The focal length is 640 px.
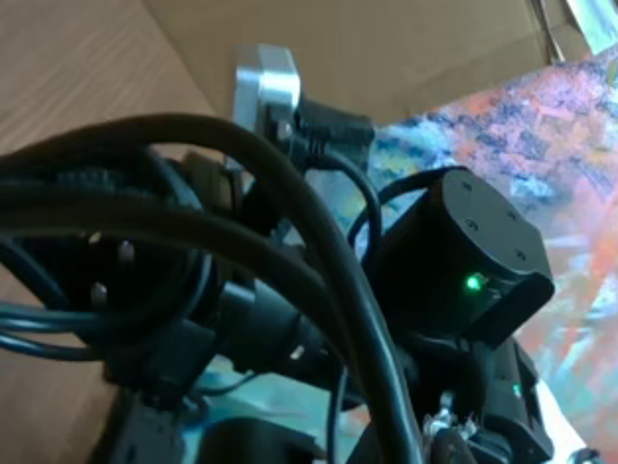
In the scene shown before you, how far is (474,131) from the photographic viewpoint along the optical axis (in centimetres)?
87.4

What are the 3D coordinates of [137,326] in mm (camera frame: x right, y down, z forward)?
(-62, 35, 254)

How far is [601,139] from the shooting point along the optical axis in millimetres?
848

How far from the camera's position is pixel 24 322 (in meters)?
0.243

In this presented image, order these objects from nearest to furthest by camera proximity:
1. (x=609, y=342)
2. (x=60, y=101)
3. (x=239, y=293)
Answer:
(x=239, y=293) < (x=60, y=101) < (x=609, y=342)

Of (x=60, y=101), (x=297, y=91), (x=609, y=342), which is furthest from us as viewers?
(x=609, y=342)

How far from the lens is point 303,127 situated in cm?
23.5

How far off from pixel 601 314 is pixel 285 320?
3.023 ft

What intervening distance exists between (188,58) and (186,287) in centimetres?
65.6

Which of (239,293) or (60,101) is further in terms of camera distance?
(60,101)

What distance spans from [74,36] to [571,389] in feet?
3.251

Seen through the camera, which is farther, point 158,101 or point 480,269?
point 158,101

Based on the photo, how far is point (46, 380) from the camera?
1.635ft

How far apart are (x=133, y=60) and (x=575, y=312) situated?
77.7 cm

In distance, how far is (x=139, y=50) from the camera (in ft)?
2.514

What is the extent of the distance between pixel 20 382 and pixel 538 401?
13.73 inches

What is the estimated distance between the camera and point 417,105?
2.771 feet

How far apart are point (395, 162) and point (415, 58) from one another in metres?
0.168

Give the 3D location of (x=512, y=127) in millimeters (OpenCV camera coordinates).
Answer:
(283, -146, 861)

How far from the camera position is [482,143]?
88.2cm

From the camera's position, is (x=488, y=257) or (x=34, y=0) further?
(x=34, y=0)

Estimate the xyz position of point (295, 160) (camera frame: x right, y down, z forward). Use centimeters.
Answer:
(-0.4, -2.6, 24.1)

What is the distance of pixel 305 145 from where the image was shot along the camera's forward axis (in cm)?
23.7
